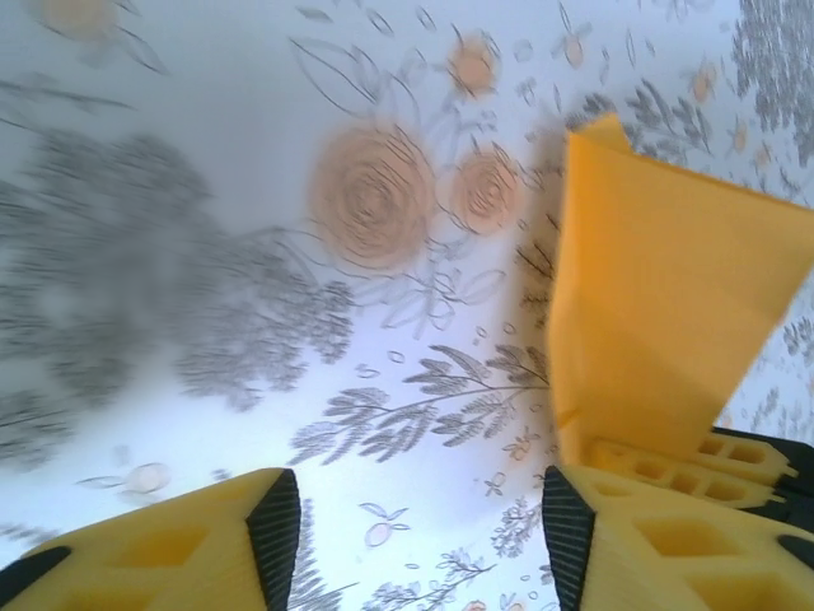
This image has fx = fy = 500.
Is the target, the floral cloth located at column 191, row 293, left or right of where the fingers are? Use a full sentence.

With the gripper as reference, the floral cloth located at column 191, row 293 sits to the left.

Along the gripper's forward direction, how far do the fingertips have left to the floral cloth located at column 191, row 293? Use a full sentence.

The approach depth from the fingertips to the floral cloth located at column 191, row 293 is about 3.7 centimeters.

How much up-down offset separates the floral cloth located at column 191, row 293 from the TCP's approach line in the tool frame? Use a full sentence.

In the end effector's frame, the floral cloth located at column 191, row 293's up/down displacement from the approach line is 2.4 centimeters up.

